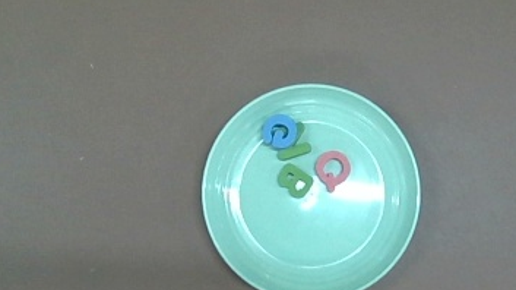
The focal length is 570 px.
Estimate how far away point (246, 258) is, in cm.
52.2
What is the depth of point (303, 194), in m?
0.53
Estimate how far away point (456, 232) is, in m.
0.54
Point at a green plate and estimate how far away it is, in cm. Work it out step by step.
Position in the image: (319, 246)
Opposite edges: (202, 194), (420, 194)
Size in the image = 420 − 202 = 218 px
Actual size ≈ 19.8 cm
Depth = focal length × actual size ÷ size in the image = 570 × 19.8 ÷ 218 = 51.8 cm
